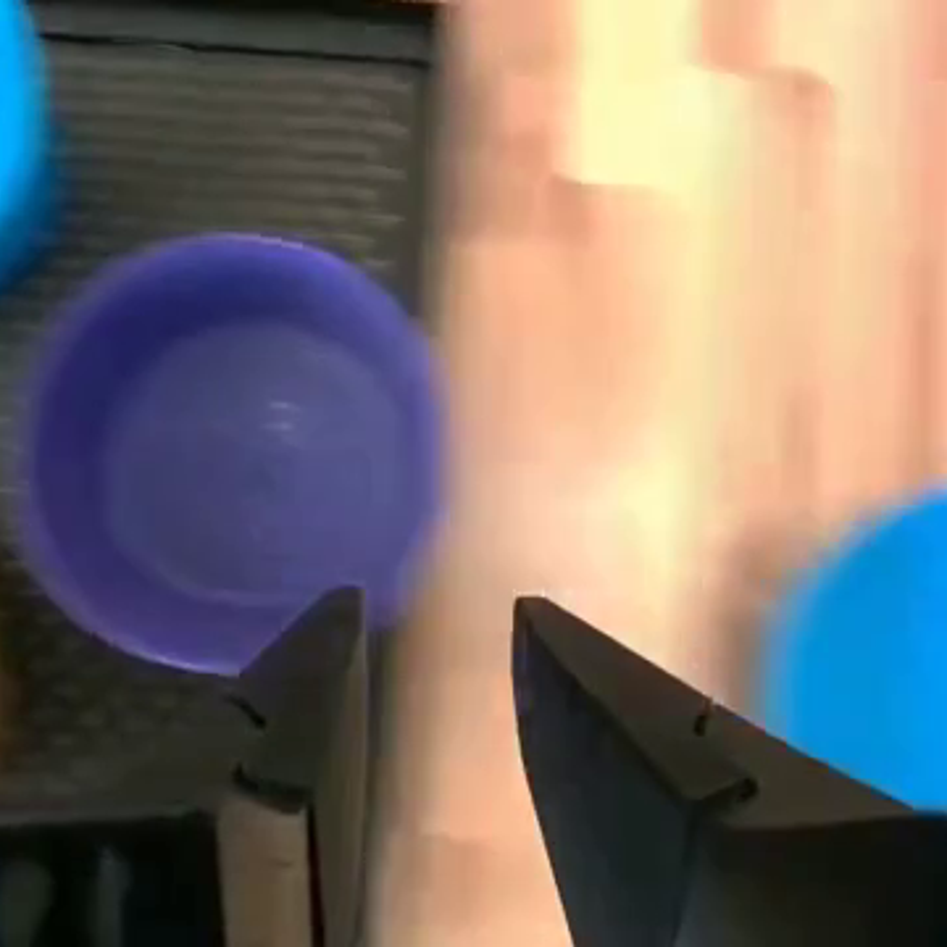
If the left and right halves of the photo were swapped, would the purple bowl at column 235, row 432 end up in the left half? No.
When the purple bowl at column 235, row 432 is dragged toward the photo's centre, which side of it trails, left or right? Left.
